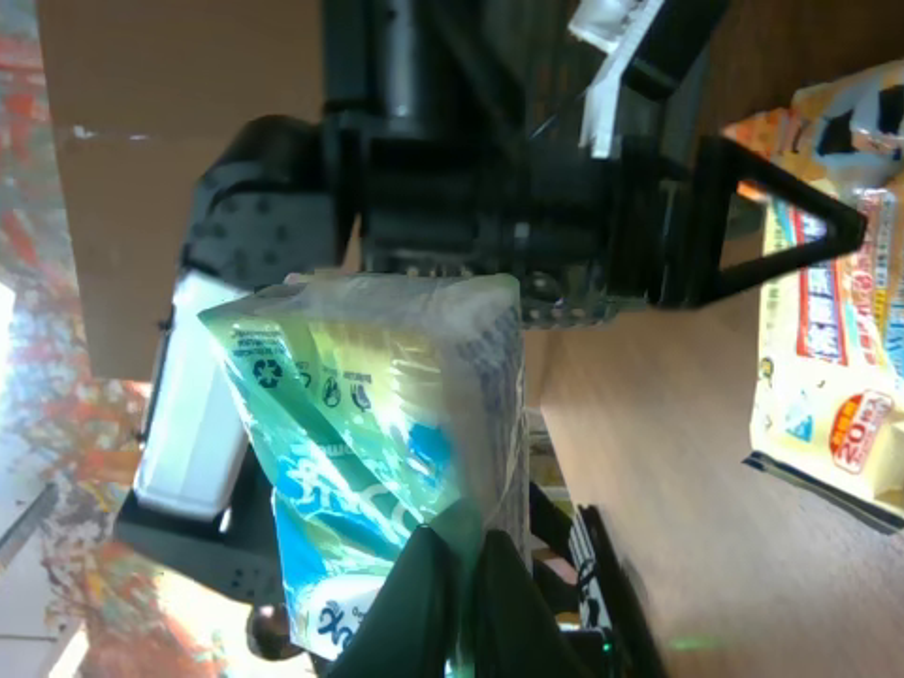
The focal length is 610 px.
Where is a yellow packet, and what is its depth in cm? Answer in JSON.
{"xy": [861, 317], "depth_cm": 27.7}
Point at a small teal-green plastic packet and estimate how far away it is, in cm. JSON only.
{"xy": [375, 358], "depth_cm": 8.5}
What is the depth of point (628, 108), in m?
0.264
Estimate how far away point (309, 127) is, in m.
0.293
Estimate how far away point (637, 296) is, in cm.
25.3
